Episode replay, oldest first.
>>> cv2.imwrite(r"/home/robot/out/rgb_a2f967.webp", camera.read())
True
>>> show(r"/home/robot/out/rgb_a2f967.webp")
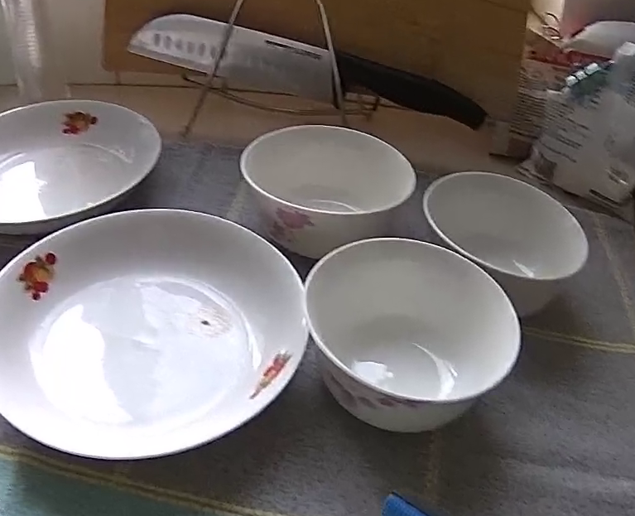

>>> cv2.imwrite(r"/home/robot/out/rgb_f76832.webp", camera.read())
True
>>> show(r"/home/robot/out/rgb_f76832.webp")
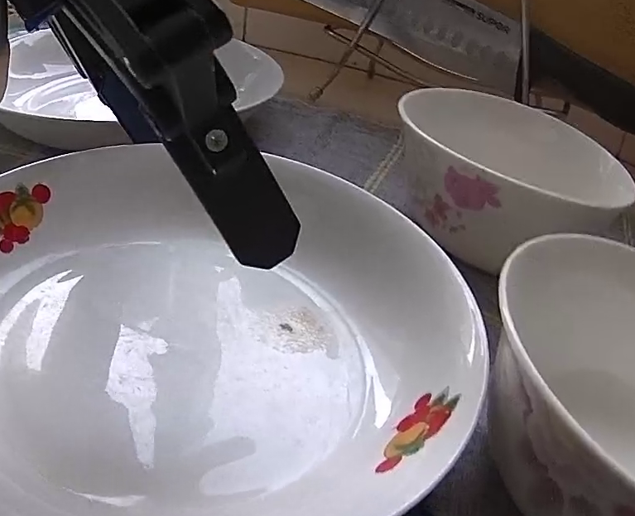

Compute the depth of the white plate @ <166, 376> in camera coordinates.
Approx. 0.155 metres

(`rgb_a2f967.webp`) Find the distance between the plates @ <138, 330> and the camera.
Approx. 0.334 metres

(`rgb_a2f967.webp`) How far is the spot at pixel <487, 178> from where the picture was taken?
Approx. 0.411 metres

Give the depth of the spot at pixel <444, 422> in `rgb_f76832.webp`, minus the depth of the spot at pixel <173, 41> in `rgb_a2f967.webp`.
-0.349 metres

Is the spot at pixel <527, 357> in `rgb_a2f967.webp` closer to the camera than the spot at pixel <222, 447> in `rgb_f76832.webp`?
No

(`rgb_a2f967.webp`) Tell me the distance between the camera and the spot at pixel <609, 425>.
Approx. 0.324 metres

